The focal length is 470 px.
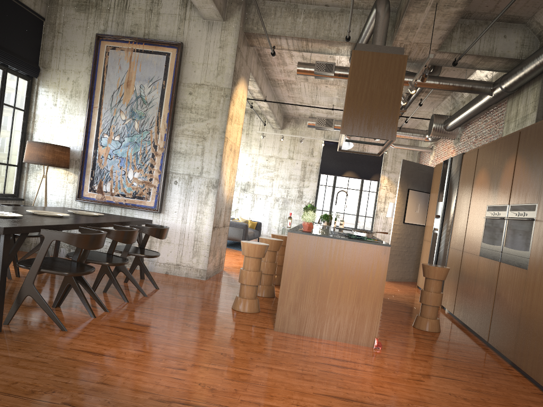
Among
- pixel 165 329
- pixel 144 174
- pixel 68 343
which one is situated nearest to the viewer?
pixel 68 343

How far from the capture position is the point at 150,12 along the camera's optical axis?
862 cm

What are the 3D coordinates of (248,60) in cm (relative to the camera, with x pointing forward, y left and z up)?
(963, 46, 324)

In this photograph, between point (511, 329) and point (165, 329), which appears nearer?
point (165, 329)

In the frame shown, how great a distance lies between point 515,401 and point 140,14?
838 cm

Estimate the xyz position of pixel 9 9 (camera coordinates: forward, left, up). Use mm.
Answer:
(7896, 4405, 3520)

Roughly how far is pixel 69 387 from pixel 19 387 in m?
0.33

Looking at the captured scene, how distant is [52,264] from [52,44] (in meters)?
5.70

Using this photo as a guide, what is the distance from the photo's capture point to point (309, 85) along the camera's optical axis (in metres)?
14.2

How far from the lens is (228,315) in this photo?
6238 mm

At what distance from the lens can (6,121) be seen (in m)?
8.32

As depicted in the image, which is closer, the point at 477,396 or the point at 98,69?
the point at 477,396

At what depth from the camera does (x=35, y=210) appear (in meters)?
6.66

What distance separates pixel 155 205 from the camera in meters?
8.60

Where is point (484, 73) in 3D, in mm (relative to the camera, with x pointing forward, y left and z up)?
(10675, -4836, 3289)

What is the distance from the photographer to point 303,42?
29.1 feet

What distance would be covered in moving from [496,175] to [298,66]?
14.6 ft

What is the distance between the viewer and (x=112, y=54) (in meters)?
8.65

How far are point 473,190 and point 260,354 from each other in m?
5.18

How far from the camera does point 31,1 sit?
8366 millimetres

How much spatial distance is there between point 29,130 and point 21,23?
1.89 m

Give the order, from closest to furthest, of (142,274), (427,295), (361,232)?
(361,232), (427,295), (142,274)

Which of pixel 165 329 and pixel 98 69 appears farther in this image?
pixel 98 69
